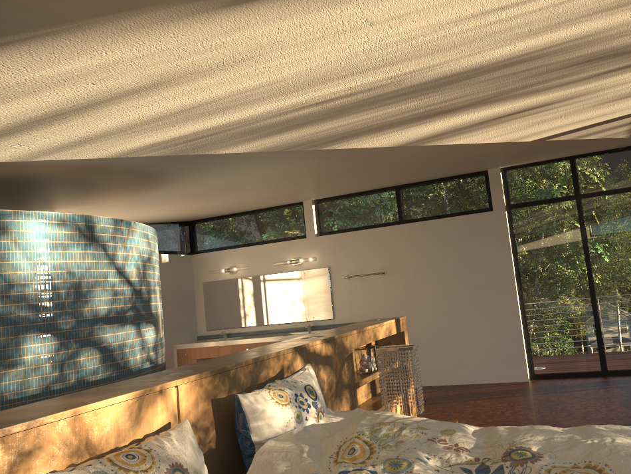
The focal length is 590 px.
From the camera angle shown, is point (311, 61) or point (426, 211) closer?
point (311, 61)

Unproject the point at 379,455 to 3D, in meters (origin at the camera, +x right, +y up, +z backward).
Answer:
(0.22, -0.76, -2.05)

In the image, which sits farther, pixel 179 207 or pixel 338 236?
pixel 338 236

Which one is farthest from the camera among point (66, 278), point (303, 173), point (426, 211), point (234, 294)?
point (234, 294)

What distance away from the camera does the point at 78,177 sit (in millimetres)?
3255

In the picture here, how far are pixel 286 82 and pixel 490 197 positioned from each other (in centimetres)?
495

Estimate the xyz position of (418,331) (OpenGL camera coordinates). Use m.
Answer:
(1.25, -1.15, -7.09)

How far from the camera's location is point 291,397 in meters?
2.49

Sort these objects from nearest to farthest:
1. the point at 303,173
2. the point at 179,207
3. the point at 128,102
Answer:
the point at 128,102 < the point at 303,173 < the point at 179,207

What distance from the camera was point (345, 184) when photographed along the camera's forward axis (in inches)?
241

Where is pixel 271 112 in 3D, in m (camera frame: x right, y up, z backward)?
(-0.20, 0.57, -2.70)

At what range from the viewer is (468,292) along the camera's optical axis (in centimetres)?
685

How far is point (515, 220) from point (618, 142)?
4.94 ft

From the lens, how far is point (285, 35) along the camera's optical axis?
2050mm

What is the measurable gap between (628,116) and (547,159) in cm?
218

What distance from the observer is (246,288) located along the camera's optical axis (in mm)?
8126

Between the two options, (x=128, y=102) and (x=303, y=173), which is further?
(x=303, y=173)

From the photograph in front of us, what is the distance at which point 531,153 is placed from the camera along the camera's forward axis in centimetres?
556

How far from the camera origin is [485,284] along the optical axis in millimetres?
6764

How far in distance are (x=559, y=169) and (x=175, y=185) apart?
450 cm

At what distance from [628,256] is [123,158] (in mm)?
5517

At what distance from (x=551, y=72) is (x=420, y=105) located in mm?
725

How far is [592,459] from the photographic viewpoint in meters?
1.87
